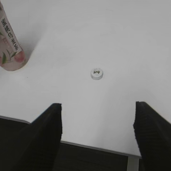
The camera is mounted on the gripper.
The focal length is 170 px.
What's the minimum gripper opening that fits around the small round white cap at <97, 74>? Answer in centimeters.
=> 3.0 centimeters
Estimate the real-world distance between the bottle at <4, 39> and the small round white cap at <97, 74>. Answer in centimeters.
=> 21.2 centimeters
